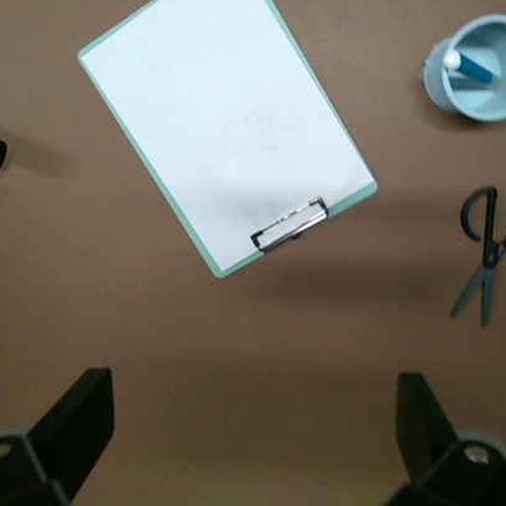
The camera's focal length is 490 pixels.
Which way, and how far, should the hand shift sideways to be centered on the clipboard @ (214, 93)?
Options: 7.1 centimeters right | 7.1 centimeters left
7.1 centimeters left
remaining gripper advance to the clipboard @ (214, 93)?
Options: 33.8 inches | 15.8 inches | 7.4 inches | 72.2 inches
15.8 inches
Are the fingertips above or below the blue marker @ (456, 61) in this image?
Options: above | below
below
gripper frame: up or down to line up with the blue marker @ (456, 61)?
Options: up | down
up
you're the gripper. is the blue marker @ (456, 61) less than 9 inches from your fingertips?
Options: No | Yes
No
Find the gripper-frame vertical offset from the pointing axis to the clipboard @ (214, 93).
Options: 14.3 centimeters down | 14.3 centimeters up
14.3 centimeters up
